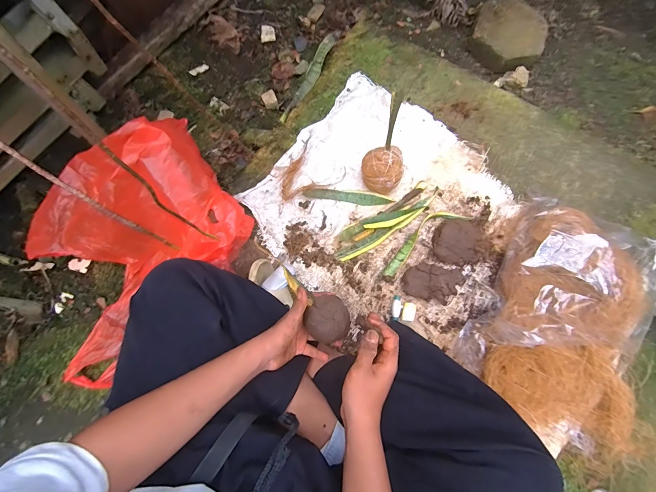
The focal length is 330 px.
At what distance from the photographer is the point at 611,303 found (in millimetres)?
593

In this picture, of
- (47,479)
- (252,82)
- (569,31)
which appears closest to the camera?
(47,479)

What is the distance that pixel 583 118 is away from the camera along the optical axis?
90.8cm

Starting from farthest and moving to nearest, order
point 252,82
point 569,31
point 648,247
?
point 569,31, point 252,82, point 648,247

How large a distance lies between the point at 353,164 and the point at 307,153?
114mm

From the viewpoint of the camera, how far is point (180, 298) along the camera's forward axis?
47.1 centimetres

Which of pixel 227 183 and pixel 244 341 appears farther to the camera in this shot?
pixel 227 183

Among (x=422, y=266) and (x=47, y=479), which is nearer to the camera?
(x=47, y=479)

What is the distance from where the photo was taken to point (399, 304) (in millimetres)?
710

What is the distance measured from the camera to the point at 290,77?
0.889 m

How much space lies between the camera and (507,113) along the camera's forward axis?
2.839 feet

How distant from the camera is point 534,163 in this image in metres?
0.827

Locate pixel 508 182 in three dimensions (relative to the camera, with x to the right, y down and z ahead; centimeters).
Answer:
(44.7, -15.7, 81.6)

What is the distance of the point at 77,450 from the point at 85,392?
1.280 ft

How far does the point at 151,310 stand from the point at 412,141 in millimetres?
681

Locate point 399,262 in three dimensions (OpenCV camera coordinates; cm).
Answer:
(16.0, 3.6, 73.5)

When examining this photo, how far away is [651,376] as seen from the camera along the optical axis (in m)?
0.703

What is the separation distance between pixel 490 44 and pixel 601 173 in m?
0.443

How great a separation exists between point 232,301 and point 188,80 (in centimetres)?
68.7

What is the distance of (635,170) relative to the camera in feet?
2.722

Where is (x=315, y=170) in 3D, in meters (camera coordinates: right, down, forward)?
(-0.030, -0.179, 0.775)

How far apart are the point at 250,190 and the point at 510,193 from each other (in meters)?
0.620
